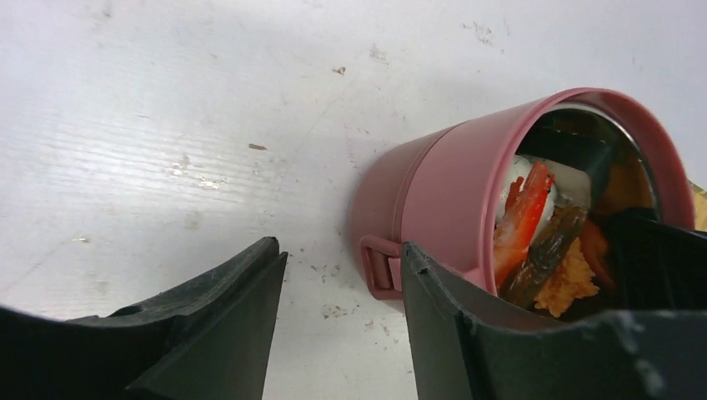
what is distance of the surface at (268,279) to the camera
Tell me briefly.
The camera is 12.7 centimeters from the surface at (268,279).
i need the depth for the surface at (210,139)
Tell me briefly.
The surface at (210,139) sits about 25.4 centimeters away.
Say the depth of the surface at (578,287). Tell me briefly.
Roughly 19.5 centimeters.
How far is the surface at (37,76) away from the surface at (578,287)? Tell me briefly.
About 33.8 centimeters.
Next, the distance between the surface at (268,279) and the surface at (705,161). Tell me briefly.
Looks like 64.9 centimeters.
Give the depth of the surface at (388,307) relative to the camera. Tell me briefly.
Roughly 30.5 centimeters.
